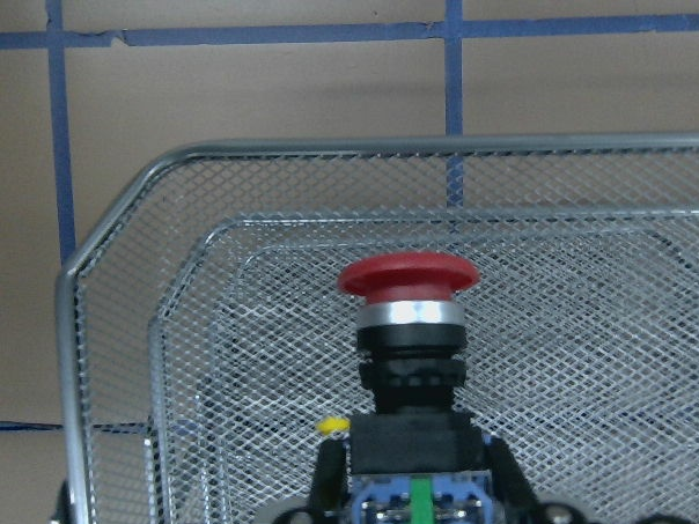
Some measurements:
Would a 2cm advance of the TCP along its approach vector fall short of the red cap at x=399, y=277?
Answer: No.
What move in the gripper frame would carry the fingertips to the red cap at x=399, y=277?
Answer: Left: 0.4cm, up: 5.7cm, forward: 1.0cm.
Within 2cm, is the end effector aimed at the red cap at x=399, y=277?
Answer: No.
